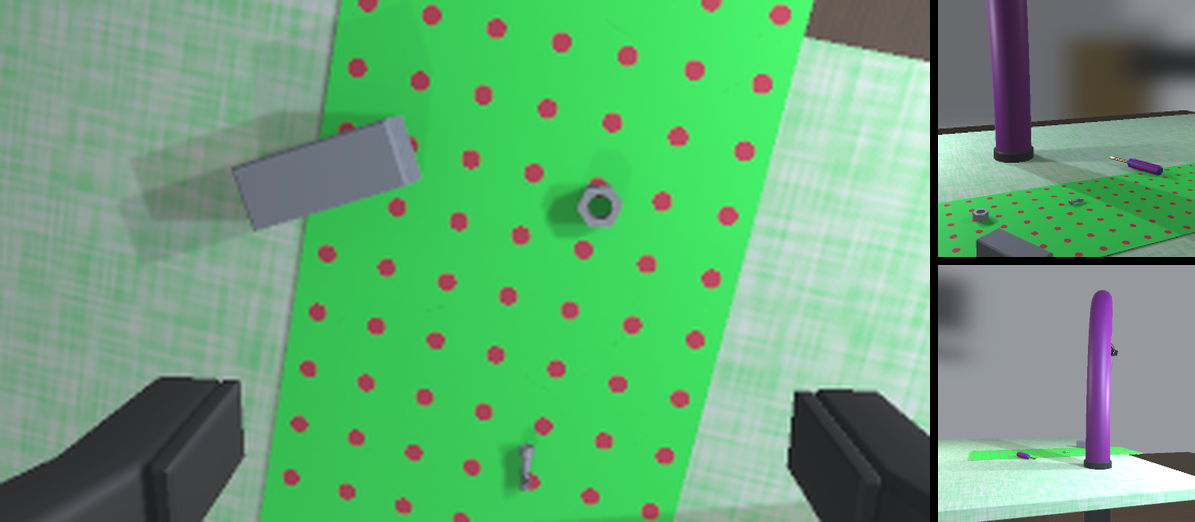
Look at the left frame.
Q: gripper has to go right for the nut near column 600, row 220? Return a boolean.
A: True
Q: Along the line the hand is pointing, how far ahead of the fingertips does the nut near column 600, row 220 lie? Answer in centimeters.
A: 29.6
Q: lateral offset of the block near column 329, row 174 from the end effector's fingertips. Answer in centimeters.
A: left by 9.1
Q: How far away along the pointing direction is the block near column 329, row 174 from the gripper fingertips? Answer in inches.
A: 11.4
